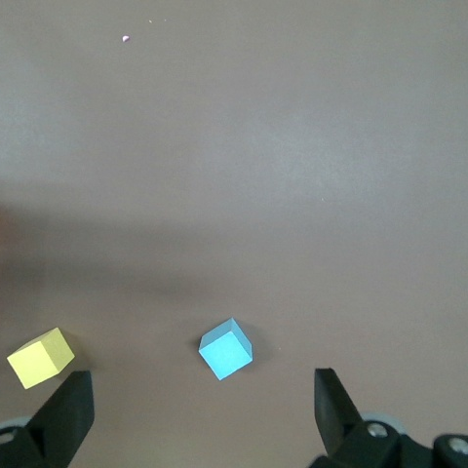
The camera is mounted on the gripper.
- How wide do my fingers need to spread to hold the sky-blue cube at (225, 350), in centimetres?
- 7.3 cm
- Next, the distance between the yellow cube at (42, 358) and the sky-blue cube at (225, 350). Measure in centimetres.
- 28.7 cm
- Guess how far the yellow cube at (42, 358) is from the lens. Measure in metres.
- 0.584 m
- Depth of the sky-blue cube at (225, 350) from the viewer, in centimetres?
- 57.6 cm
